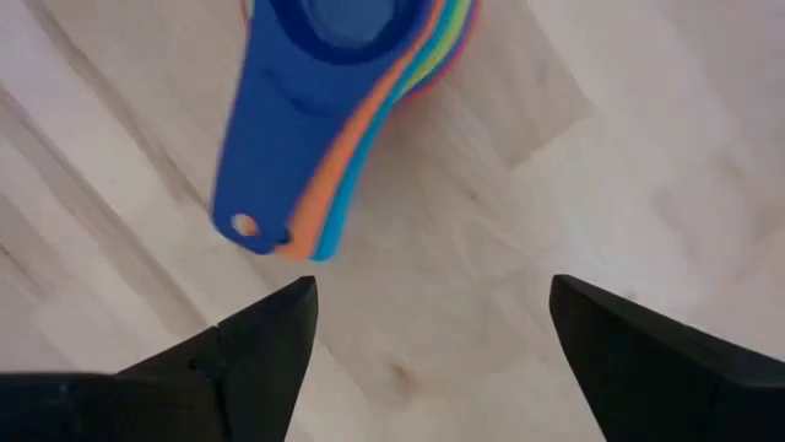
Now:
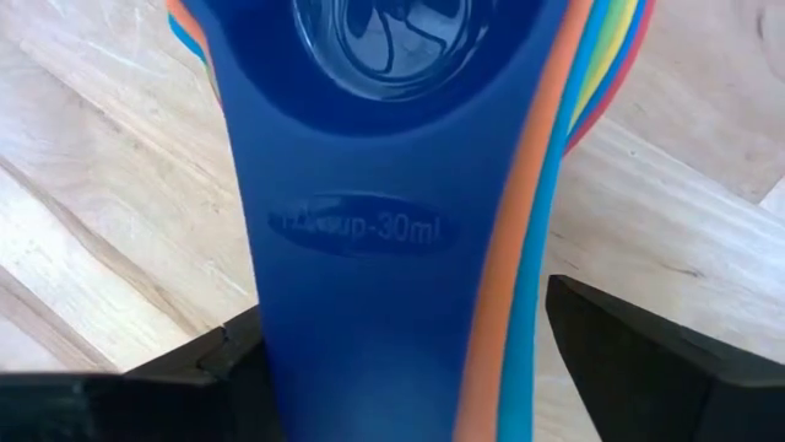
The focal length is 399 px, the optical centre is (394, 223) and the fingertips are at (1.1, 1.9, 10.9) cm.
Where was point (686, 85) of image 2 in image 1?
[503, 95]
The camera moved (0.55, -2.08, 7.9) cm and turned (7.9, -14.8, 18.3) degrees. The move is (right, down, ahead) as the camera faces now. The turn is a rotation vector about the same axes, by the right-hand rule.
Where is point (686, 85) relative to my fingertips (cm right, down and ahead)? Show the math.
Match in image 1: (503, 95)
Lens distortion: small
Without the rotation = (503, 95) rotated by (-7.9, 14.8, -18.3) degrees = (574, 98)
Disparity in x = 574 - 686 = -112 px
Pixels from centre = 574 - 394 = 180 px
Depth = (focal length * move right - pixels from centre * move ahead) / disparity = (399 * 0.55 - 180 * 7.9) / (-112) = (219.45 - 1422) / (-112) = -1202.55 / (-112) = 10.7 cm
Right of the camera = (x - centre x) * depth / focal length = (686 - 394) * 10.7 / 399 = 7.8 cm
Down from the camera = (y - centre y) * depth / focal length = (85 - 223) * 10.7 / 399 = -3.7 cm
From the fingertips = (right, down, depth) - fingertips = (7.8, -3.7, 10.7) - (1.1, 1.9, 10.9) = (6.7, -5.6, -0.2) cm
Would the fingertips close on that exact spot? no
